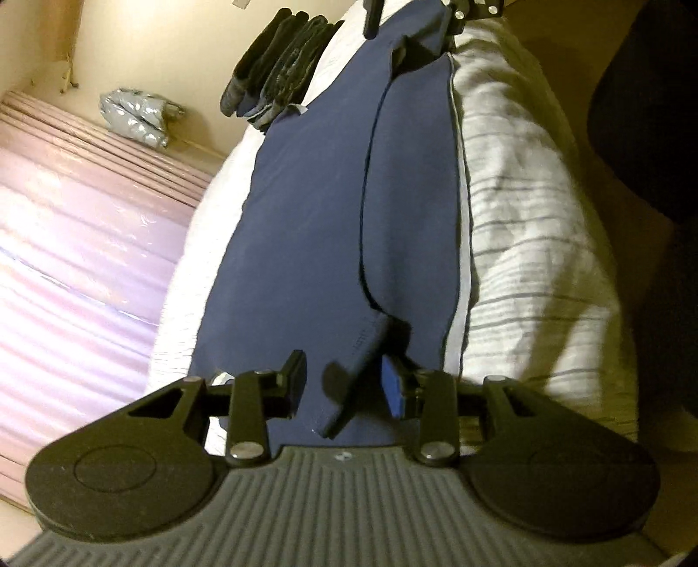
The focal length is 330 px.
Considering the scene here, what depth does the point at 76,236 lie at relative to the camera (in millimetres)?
1566

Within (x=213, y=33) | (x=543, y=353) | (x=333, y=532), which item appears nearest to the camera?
(x=333, y=532)

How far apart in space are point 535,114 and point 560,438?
0.251 m

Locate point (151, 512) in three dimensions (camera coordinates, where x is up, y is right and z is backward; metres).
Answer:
(-0.041, -0.036, -0.041)

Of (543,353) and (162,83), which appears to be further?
(162,83)

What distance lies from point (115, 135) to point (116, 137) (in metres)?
0.019

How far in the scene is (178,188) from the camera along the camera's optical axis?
200.6 cm

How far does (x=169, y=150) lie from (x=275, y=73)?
1783mm

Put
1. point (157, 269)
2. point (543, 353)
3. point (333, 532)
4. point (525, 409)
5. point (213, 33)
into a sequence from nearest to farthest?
point (333, 532) < point (525, 409) < point (543, 353) < point (213, 33) < point (157, 269)

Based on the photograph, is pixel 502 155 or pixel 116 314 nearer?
pixel 502 155

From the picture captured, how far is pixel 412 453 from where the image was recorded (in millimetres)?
65

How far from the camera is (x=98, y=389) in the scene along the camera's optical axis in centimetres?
138.0

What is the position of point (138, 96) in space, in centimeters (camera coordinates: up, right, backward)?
(129.2, -139.7, -155.8)

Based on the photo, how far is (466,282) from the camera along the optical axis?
0.518 ft

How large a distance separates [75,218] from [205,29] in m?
1.432

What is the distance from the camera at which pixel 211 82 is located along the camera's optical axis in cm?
162.8

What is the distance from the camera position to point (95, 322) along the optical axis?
155.1 cm

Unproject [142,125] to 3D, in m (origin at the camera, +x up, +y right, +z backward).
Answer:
(1.087, -1.355, -1.646)

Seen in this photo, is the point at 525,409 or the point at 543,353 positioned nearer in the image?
the point at 525,409

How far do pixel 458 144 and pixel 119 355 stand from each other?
2039mm

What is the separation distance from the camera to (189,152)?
6.712 feet

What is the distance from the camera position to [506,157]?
0.167m
